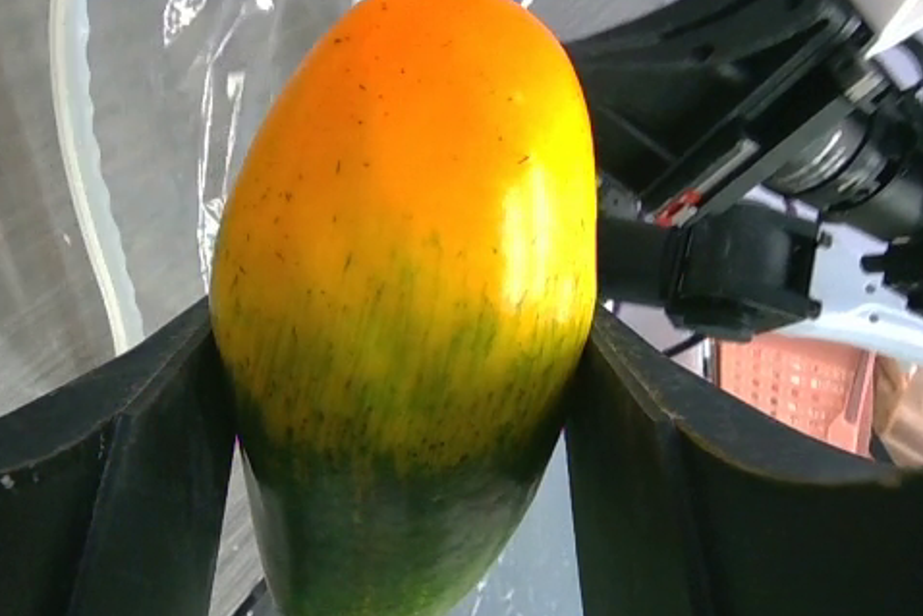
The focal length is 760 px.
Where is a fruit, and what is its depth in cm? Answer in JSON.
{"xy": [402, 296], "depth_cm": 9.4}
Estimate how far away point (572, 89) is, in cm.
10.8
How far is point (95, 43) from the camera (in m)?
0.22
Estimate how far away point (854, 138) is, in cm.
28.2
